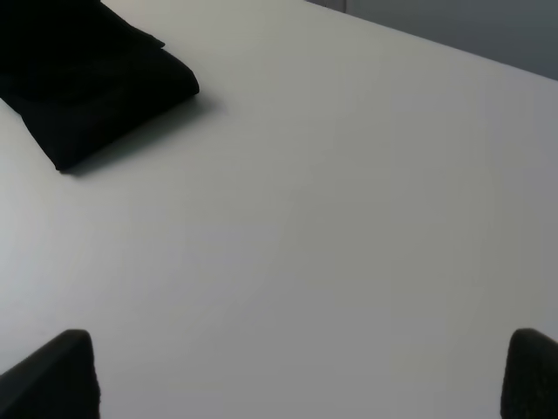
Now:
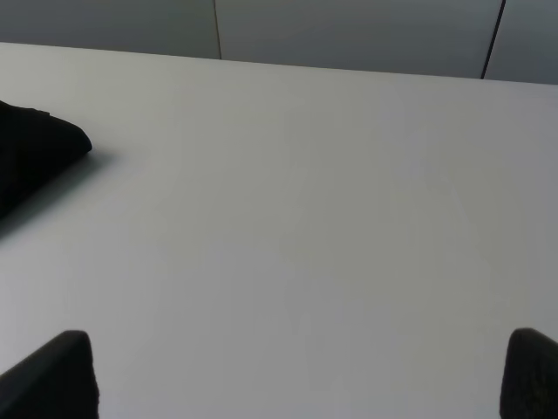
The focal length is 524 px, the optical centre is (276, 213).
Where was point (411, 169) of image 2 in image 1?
[515, 196]
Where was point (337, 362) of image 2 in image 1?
[385, 394]
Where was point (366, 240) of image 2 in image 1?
[445, 266]
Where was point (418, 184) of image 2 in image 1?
[517, 215]
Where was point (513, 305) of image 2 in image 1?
out of view
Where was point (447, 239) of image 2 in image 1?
[532, 288]
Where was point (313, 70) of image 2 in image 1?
[437, 49]
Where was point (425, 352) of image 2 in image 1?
[475, 408]
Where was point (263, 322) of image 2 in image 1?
[321, 330]
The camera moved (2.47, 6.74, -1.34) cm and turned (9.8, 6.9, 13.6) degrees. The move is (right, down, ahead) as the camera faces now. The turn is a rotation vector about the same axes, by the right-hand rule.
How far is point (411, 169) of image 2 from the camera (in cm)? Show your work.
Same point in image 1: (515, 196)
Lens distortion: small
Without the rotation = (515, 196) rotated by (-9.8, -6.9, -13.6) degrees = (443, 238)
Disparity in y = 238 - 169 = 69 px
Pixels from centre = 238 - 213 = 25 px
Depth = (focal length · move down - pixels from centre · move ahead) / disparity = (524 · 6.74 - 25 · (-1.34)) / 69 = (3531.76 - (-33.5)) / 69 = 3565.26 / 69 = 51.7 cm
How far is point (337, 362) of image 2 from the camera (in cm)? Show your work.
Same point in image 1: (385, 394)
Lens distortion: small
Without the rotation = (385, 394) rotated by (-9.8, -6.9, -13.6) degrees = (378, 469)
Disparity in y = 469 - 362 = 107 px
Pixels from centre = 469 - 213 = 256 px
Depth = (focal length · move down - pixels from centre · move ahead) / disparity = (524 · 6.74 - 256 · (-1.34)) / 107 = (3531.76 - (-343.04)) / 107 = 3874.8 / 107 = 36.2 cm
